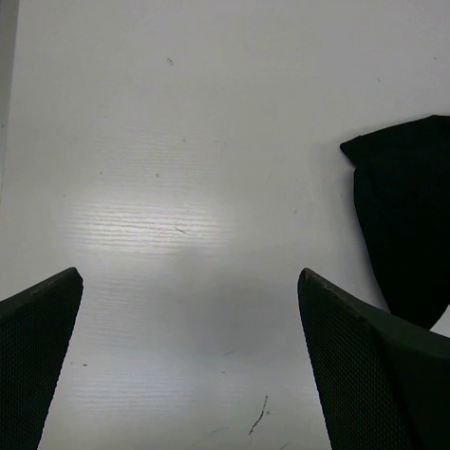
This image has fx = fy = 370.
<question>Is the gripper currently to the right of the garment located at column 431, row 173, so that it must move left?
A: No
B: Yes</question>
<answer>A</answer>
<question>4.9 inches forward along the gripper axis — would that still leave it short of the garment?
A: No
B: Yes</question>
<answer>B</answer>
